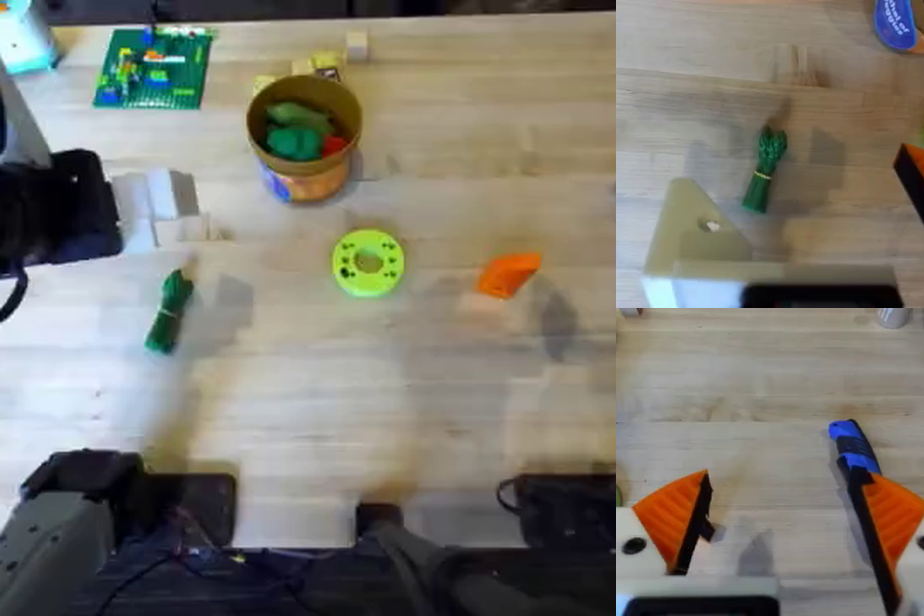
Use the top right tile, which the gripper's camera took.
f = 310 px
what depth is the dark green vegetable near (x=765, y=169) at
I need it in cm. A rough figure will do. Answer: around 35 centimetres
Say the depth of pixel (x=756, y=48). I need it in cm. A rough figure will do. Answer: around 38 centimetres
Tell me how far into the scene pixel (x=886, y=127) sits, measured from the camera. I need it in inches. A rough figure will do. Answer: around 16 inches
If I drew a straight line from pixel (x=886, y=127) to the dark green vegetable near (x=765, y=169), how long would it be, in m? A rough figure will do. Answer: around 0.17 metres
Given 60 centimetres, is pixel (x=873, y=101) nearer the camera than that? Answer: yes
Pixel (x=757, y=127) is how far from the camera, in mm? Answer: around 372 millimetres
